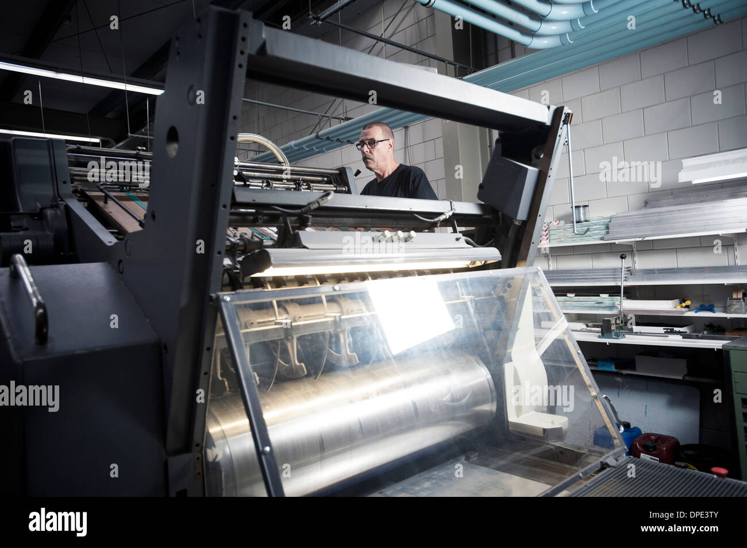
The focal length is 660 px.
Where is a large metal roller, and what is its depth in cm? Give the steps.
Pixel: (349, 421)
Edges: (205, 458), (492, 384)
Apparent size = sqrt((492 - 205)^2 + (458 - 384)^2) = 296 px
Actual size ≈ 97.7 cm
Distance = focal length * actual size / apparent size = 660 * 97.7 / 296 = 217.8 cm
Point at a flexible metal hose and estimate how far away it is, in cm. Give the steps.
Pixel: (264, 143)
Edges: (239, 133), (290, 162)
Apparent size = sqrt((290 - 239)^2 + (162 - 133)^2) = 59 px
Actual size ≈ 31.1 cm
Distance = focal length * actual size / apparent size = 660 * 31.1 / 59 = 347.9 cm
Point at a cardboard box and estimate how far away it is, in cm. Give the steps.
Pixel: (661, 364)
Edges: (635, 361), (686, 367)
Apparent size = sqrt((686 - 635)^2 + (367 - 361)^2) = 51 px
Actual size ≈ 34.0 cm
Distance = focal length * actual size / apparent size = 660 * 34.0 / 51 = 440.0 cm
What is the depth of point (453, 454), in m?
2.400
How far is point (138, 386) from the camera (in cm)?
194.6
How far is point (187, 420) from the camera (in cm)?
200.1
